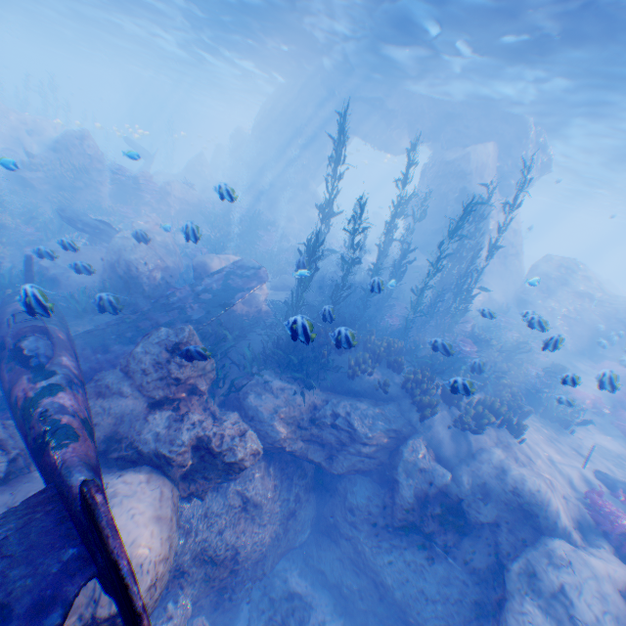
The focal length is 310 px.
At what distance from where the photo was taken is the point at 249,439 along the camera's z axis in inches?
247

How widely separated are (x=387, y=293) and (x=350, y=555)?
11.6 meters

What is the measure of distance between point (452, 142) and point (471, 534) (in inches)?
864

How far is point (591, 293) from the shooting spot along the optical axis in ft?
64.6

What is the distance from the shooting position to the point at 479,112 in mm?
20125

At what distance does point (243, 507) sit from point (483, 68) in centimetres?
2082

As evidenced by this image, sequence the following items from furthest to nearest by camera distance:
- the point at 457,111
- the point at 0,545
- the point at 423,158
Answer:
the point at 423,158 > the point at 457,111 > the point at 0,545

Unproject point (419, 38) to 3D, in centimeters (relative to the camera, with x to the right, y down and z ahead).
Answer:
(482, -1246, 1422)

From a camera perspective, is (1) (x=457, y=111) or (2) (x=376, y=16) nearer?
(2) (x=376, y=16)

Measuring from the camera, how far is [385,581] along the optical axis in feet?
28.8

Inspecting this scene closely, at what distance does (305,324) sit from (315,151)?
28.2 m

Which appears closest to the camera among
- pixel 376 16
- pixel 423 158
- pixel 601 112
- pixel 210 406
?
pixel 210 406

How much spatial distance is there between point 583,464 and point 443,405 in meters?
5.01

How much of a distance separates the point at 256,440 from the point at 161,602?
325 cm

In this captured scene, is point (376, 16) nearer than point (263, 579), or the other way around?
point (263, 579)

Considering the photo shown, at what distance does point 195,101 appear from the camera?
62.2 meters

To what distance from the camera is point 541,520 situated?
7.69m

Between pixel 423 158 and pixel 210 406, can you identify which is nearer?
pixel 210 406

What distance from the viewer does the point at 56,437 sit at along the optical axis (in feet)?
13.2

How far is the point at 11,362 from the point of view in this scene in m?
5.69

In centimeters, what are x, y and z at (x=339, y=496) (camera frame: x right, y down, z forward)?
(84, 573, 978)

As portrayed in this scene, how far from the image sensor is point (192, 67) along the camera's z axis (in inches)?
1312

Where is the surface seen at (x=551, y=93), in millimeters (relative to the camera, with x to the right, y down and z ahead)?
(11896, -10967, 15633)
